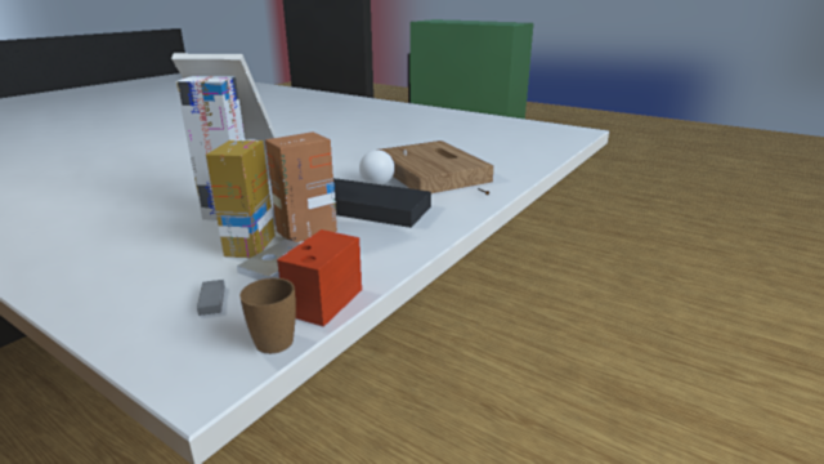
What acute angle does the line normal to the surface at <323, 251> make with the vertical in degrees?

around 0 degrees

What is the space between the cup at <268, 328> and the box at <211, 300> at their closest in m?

around 0.060 m

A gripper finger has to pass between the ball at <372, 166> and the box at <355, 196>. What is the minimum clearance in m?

around 0.032 m

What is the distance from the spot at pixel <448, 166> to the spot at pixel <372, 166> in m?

around 0.124 m

